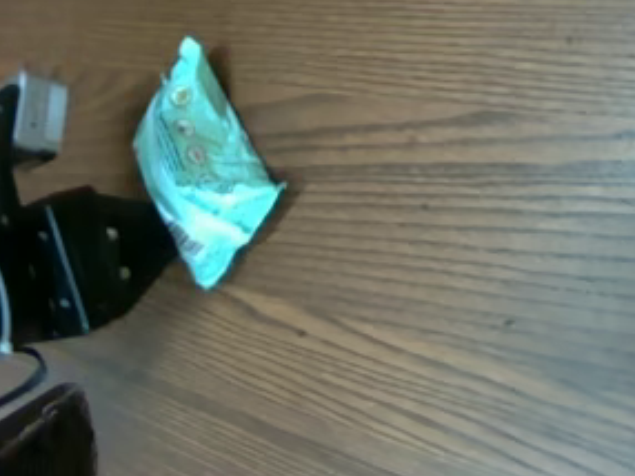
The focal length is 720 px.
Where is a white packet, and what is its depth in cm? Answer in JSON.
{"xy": [212, 190], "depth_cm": 41.1}
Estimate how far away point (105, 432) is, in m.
0.48
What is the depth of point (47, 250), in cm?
33.2
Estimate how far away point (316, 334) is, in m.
0.40
